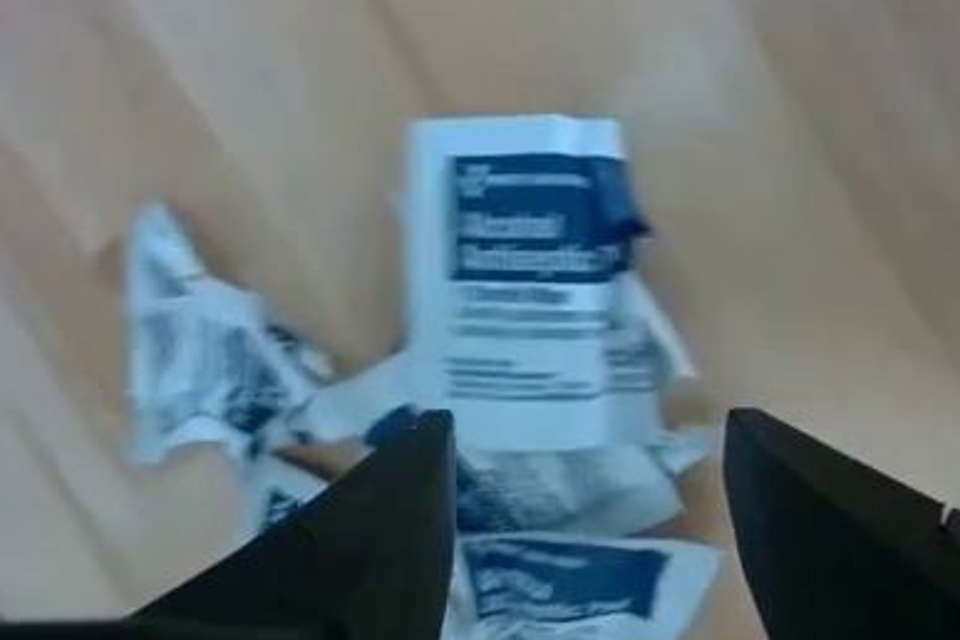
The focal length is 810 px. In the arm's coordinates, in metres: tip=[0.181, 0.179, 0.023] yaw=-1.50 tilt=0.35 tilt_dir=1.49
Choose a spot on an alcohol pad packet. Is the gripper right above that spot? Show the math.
Alcohol pad packet: at (589, 601)
Spot straight below the gripper: (634, 410)
Gap right in the picture ≈ -0.008 m
Gap up in the picture ≈ -0.042 m
Picture right, in the arm's axes = (cos(yaw), sin(yaw)) = (cos(-1.50), sin(-1.50)) = (0.071, -0.997)
Picture up, in the arm's axes = (-sin(yaw), cos(yaw)) = (0.997, 0.071)
Move = gap right * picture right + gap up * picture up = -0.008 * (0.071, -0.997) + (-0.042) * (0.997, 0.071) = (-0.042, 0.005) m
Target = tip + move = (0.181, 0.179) + (-0.042, 0.005) = (0.139, 0.184) m
Length of the move = sqrt((-0.042)^2 + 0.005^2) = 0.042 m
Lined up (within 0.02 m)? 0.042 >= 0.02, so no
